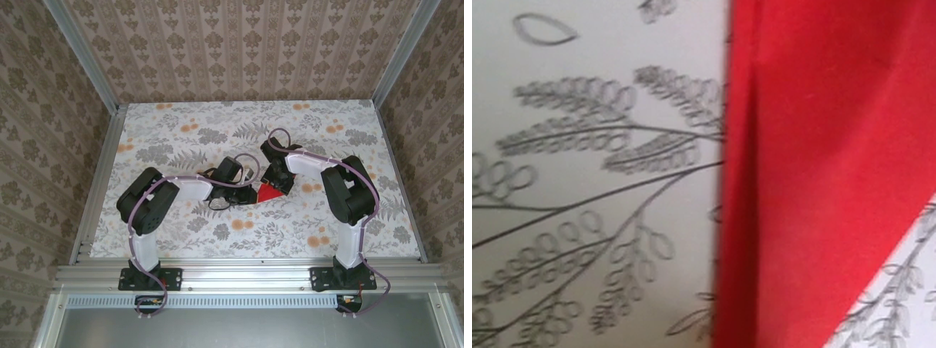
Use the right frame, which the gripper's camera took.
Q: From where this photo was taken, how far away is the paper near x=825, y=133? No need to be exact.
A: roughly 4 inches
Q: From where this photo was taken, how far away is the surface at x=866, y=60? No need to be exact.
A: roughly 4 inches
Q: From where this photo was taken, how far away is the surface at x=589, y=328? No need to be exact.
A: roughly 3 inches
